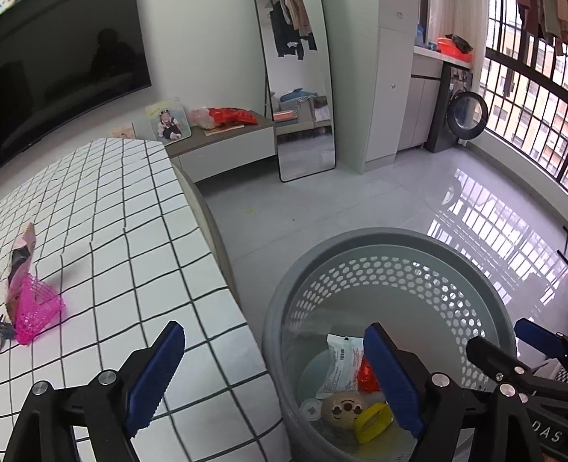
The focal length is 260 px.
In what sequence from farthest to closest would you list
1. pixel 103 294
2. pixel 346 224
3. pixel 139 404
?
pixel 346 224 > pixel 103 294 > pixel 139 404

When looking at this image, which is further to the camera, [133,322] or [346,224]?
[346,224]

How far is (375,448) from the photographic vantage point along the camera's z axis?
10.61 inches

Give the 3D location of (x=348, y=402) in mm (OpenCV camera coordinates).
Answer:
(102, 257, 328)

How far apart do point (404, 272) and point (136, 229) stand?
1.074 feet

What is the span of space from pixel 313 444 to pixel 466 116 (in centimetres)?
263.5

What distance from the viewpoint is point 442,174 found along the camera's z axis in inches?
68.82

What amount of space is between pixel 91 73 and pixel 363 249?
4.432 ft

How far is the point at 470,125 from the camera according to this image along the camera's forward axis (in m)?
1.835

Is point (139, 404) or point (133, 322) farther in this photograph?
point (133, 322)

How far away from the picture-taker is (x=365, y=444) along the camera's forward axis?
11.41 inches

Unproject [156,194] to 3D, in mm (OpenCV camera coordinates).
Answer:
(-160, -49, 303)

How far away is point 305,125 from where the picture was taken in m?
1.502

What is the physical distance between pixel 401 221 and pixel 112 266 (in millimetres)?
1399

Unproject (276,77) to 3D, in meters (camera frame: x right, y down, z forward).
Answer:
(-0.032, -0.831, 1.246)

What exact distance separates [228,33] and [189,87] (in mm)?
368

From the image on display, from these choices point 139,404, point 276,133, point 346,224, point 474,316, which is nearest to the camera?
point 139,404

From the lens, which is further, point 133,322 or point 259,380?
point 133,322

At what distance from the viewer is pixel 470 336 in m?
0.243

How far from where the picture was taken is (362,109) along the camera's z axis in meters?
1.404

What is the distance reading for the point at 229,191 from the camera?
152.4 cm

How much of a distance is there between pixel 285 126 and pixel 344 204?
560 millimetres

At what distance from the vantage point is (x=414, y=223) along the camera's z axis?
1.336 metres
